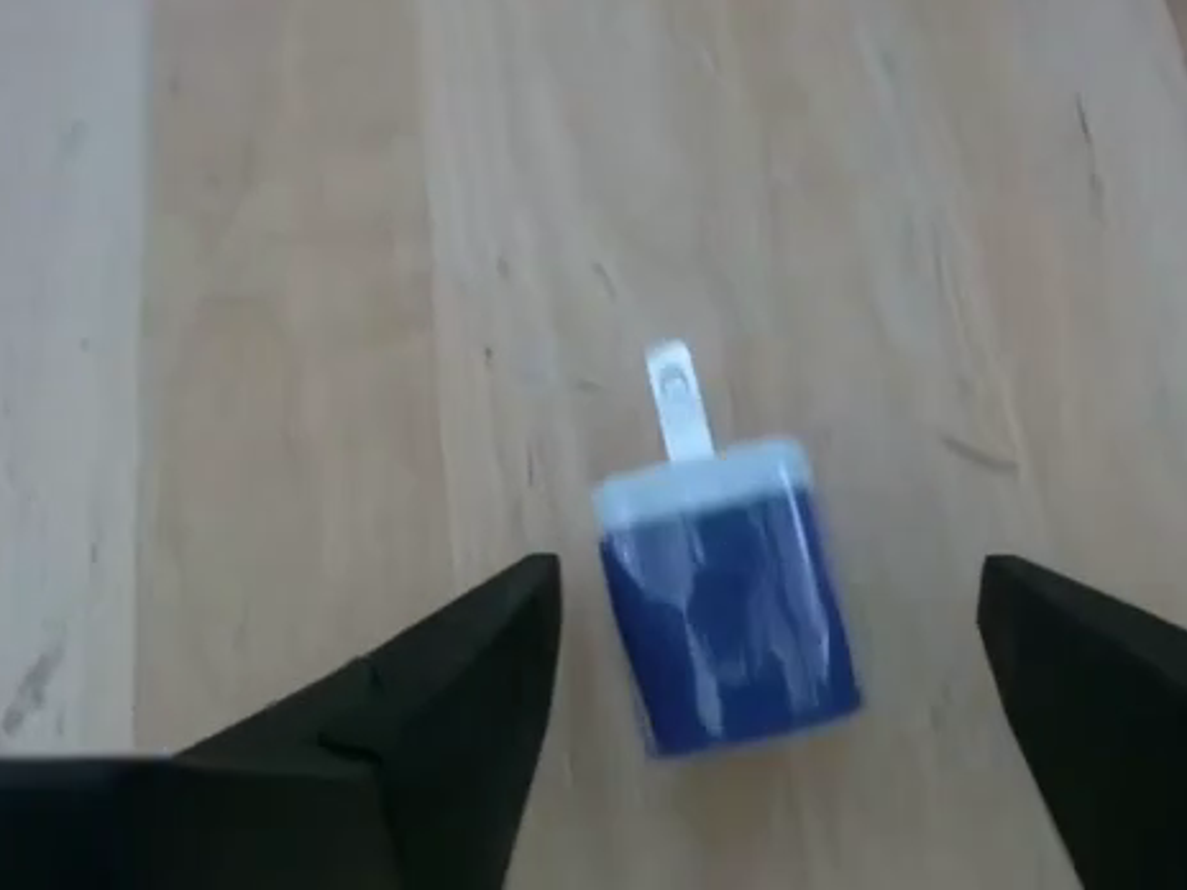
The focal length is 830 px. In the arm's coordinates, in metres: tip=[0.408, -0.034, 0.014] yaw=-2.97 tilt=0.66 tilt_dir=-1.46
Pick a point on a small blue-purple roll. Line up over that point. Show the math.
Small blue-purple roll: at (727, 597)
Spot straight below the gripper: (768, 582)
Offset right in the image: about -0.007 m
Offset up in the image: about -0.003 m
Image right, in the arm's axes = (cos(yaw), sin(yaw)) = (cos(-2.97), sin(-2.97)) = (-0.985, -0.171)
Image up, in the arm's axes = (-sin(yaw), cos(yaw)) = (0.171, -0.985)
Move = offset right * image right + offset up * image up = -0.007 * (-0.985, -0.171) + (-0.003) * (0.171, -0.985) = (0.006, 0.004) m
Target = tip + move = (0.408, -0.034) + (0.006, 0.004) = (0.414, -0.030) m
Distance to move = sqrt(0.006^2 + 0.004^2) = 0.007 m
Lined up to begin with (within 0.02 m)? 0.007 < 0.02, so yes
